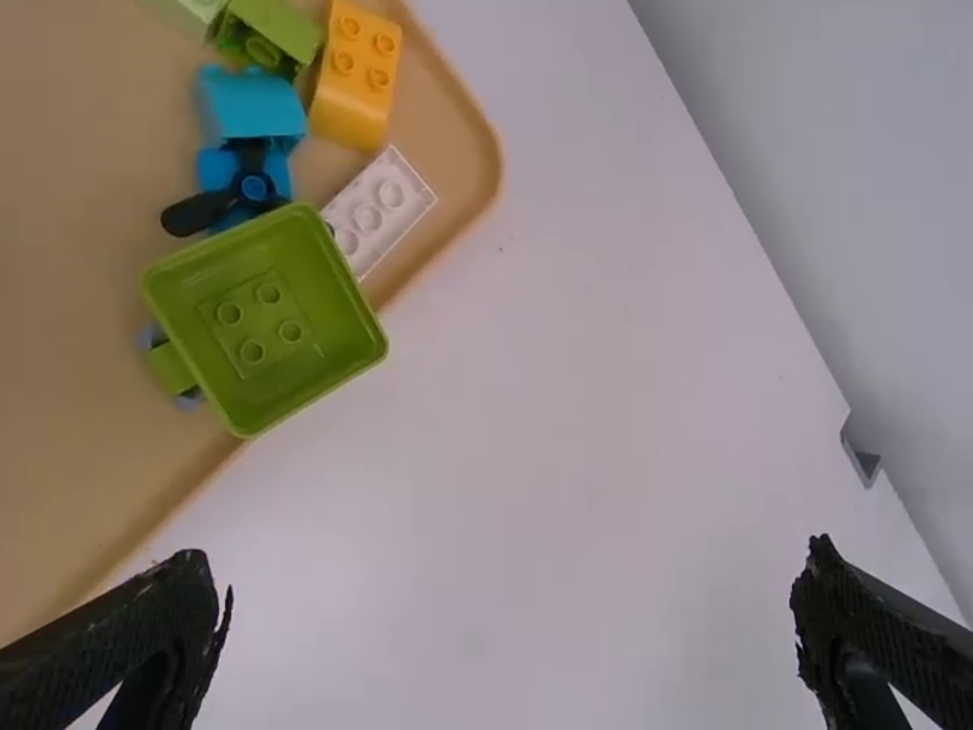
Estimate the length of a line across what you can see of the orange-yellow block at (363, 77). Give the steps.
Actual span ≈ 3.2 cm
Opposite edges: (320, 69), (396, 84)
Span in the image = √((396 − 320)² + (84 − 69)²) = 77 px
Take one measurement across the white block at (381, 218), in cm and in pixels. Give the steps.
Actual span ≈ 3.3 cm
Opposite edges: (348, 185), (402, 239)
Span in the image = √((402 − 348)² + (239 − 185)²) = 76 px
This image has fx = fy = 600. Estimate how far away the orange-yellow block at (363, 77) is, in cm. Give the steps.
Distance from the camera = focal length × actual span / span in the image = 600 × 3.2 / 77 = 24.9 cm
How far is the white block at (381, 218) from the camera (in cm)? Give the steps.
Distance from the camera = focal length × actual span / span in the image = 600 × 3.3 / 76 = 26.1 cm
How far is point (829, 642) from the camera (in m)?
0.086
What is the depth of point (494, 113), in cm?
31.4
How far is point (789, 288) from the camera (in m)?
0.471
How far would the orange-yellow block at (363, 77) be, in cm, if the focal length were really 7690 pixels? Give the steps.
Distance from the camera = focal length × actual span / span in the image = 7690 × 3.2 / 77 = 319.6 cm
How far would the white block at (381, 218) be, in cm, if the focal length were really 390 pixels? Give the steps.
Distance from the camera = focal length × actual span / span in the image = 390 × 3.3 / 76 = 16.9 cm
